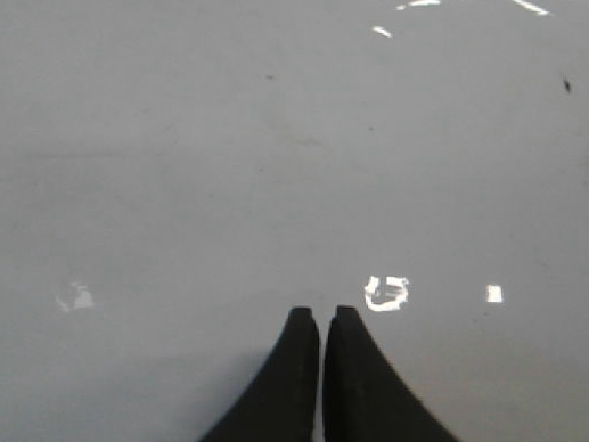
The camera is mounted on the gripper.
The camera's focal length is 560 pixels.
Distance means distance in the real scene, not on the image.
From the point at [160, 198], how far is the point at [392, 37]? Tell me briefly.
The distance is about 77 millimeters.
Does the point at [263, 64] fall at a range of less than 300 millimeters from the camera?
Yes
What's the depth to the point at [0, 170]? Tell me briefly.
Somewhere near 155 millimeters.
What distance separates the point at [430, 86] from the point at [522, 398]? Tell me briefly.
Roughly 83 millimeters in a straight line.
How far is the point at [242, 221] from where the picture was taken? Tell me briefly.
It's roughly 150 millimeters from the lens.
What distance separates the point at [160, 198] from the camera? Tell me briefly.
About 152 millimeters from the camera.
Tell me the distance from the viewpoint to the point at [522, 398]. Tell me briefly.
About 143 millimeters.
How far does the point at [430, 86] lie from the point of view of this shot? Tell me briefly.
The camera is 147 millimeters from the point at [430, 86].
